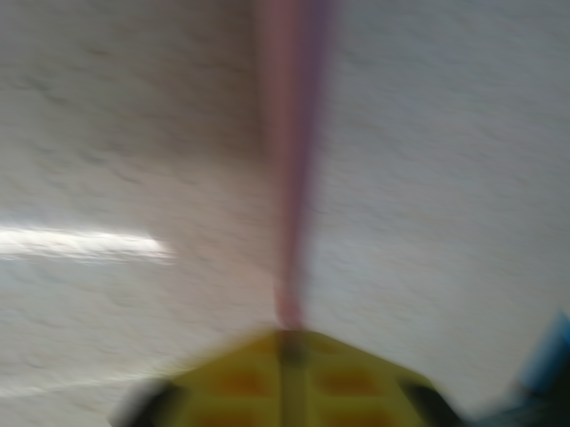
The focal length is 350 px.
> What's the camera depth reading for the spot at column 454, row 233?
Measured from the camera, the spot at column 454, row 233 is 23.0 cm away.
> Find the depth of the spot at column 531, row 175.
From where the picture was taken, the spot at column 531, row 175 is about 24.2 cm away.
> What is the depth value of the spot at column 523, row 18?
The depth of the spot at column 523, row 18 is 17.8 cm.
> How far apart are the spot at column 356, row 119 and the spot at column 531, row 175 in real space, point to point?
The spot at column 356, row 119 and the spot at column 531, row 175 are 16.3 cm apart.
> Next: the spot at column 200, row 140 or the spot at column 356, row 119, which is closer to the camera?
Between the spot at column 200, row 140 and the spot at column 356, row 119, the one that comes first in depth is the spot at column 200, row 140.
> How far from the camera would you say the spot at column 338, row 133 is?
The photo places the spot at column 338, row 133 at a depth of 15.8 cm.
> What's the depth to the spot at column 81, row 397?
The spot at column 81, row 397 appears at a camera distance of 15.6 cm.
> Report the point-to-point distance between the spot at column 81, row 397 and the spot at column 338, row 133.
Straight-line distance, the spot at column 81, row 397 to the spot at column 338, row 133: 16.7 cm.
